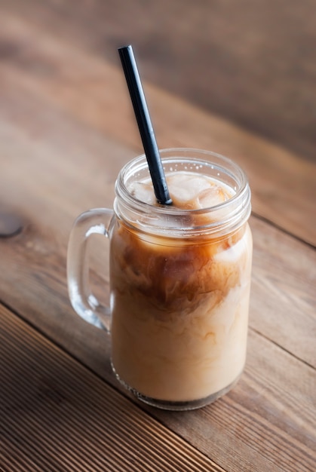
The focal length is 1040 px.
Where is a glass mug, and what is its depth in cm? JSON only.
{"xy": [171, 280], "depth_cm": 52.2}
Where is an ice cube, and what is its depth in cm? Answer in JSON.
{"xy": [185, 188], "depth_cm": 54.5}
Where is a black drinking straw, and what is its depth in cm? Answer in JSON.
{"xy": [144, 125], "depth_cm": 51.8}
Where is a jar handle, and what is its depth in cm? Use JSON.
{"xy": [82, 267], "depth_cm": 58.9}
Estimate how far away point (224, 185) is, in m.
0.559
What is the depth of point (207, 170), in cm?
57.4
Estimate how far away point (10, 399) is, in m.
0.575
